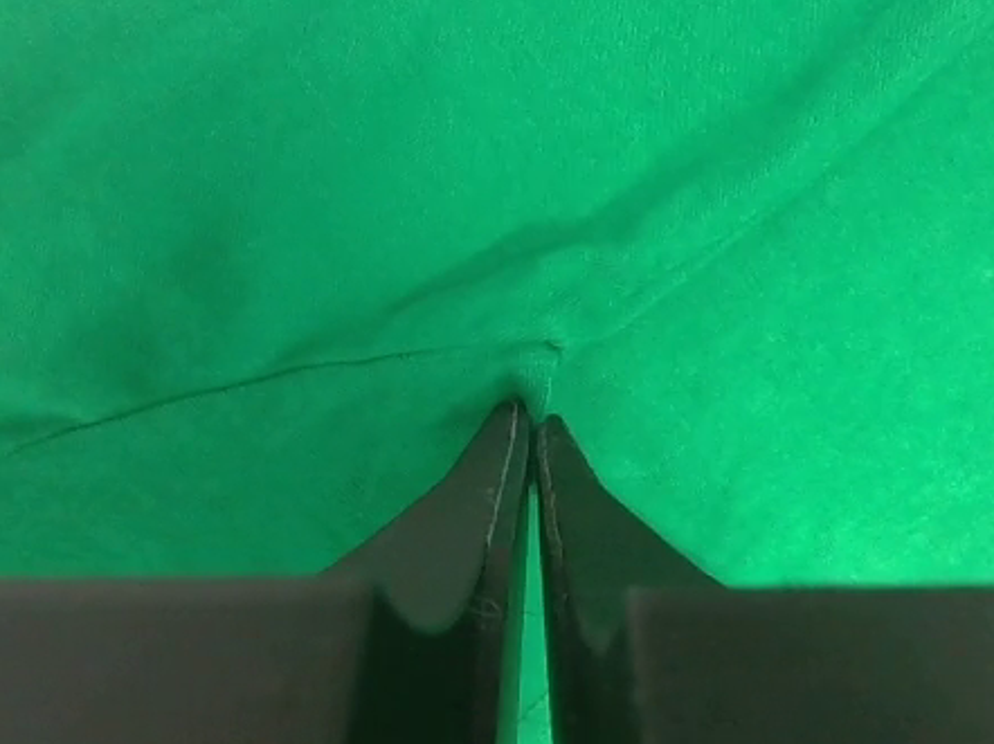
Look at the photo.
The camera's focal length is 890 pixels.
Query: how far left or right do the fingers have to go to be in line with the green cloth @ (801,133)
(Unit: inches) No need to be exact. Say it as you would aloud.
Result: Two inches to the right
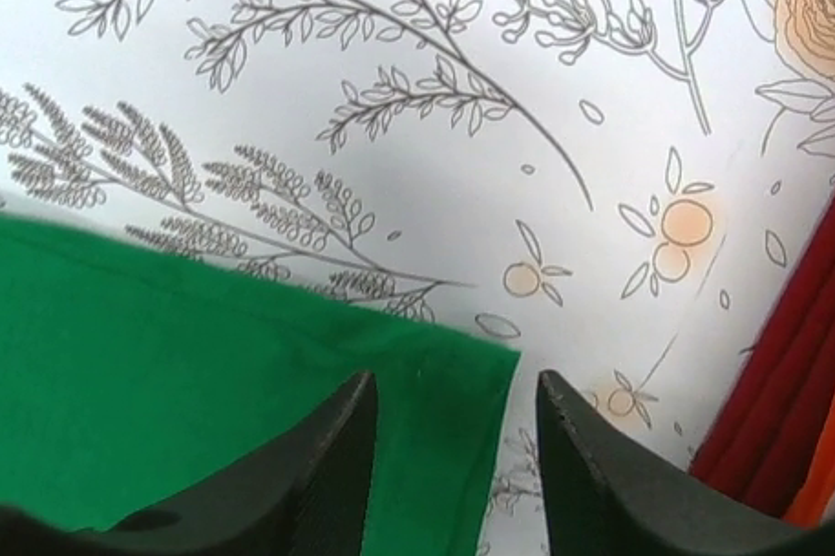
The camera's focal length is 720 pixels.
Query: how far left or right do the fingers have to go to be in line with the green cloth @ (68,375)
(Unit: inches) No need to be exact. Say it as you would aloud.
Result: Three inches to the left
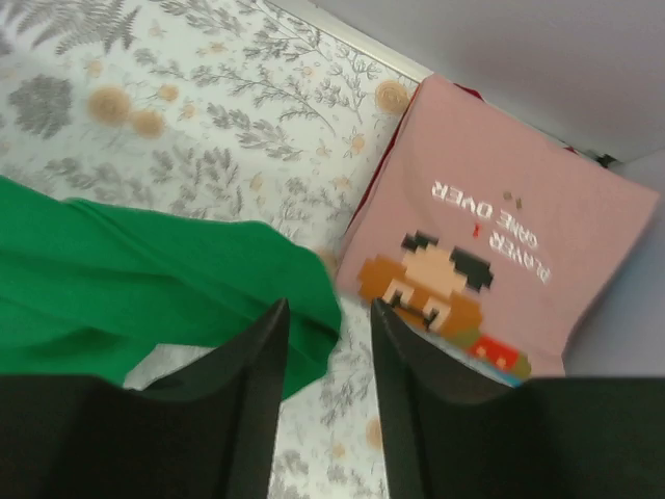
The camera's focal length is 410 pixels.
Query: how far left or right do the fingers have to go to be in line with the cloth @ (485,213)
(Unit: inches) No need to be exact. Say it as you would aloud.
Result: Five inches to the right
